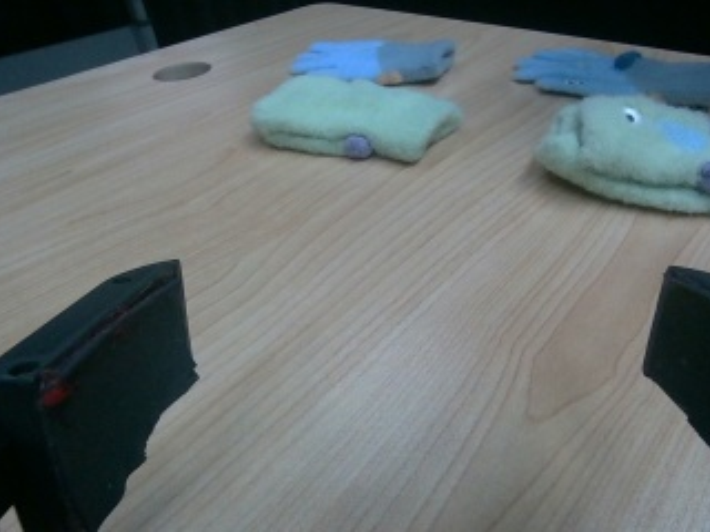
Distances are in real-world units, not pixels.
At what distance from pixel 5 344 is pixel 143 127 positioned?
19.5 centimetres

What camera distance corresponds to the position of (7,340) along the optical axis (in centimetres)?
18.1

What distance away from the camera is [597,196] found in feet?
0.742

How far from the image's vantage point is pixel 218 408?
15.0 centimetres

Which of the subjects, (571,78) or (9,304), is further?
(571,78)

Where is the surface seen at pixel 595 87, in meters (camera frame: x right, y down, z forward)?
(0.154, -0.115, 0.301)

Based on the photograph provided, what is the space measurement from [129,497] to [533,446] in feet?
0.365

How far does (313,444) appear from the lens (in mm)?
138

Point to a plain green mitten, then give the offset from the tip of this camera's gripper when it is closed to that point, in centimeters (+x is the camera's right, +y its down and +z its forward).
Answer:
(358, 114), offset (-1.2, -9.2, 15.8)

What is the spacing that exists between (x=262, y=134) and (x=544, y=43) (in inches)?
10.95

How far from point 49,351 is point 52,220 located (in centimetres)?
21.5

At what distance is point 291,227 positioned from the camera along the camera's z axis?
22.4 centimetres

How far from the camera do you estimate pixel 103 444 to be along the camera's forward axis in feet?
0.229

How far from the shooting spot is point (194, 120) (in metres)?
0.331

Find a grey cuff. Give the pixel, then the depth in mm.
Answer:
(418, 60), 344 mm

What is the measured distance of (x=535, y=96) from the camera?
1.049 ft

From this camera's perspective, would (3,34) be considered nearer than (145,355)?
No

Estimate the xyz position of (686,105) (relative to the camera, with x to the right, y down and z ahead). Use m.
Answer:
(0.204, -0.099, 0.286)

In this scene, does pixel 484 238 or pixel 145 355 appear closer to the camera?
pixel 145 355
